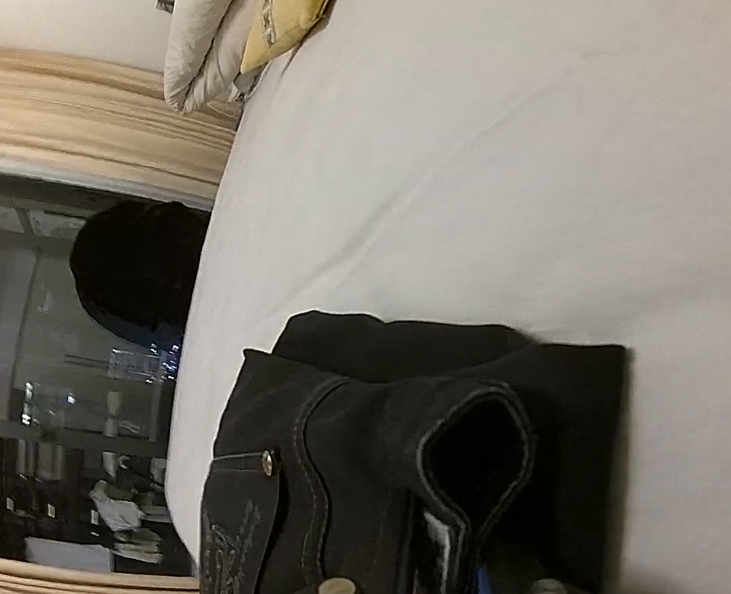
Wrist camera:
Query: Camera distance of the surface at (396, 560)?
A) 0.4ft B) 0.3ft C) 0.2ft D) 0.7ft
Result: B
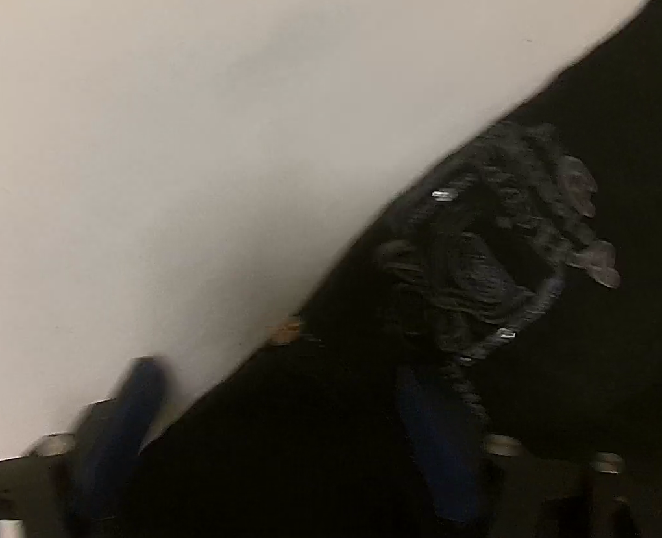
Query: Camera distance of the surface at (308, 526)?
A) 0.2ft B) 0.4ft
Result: B
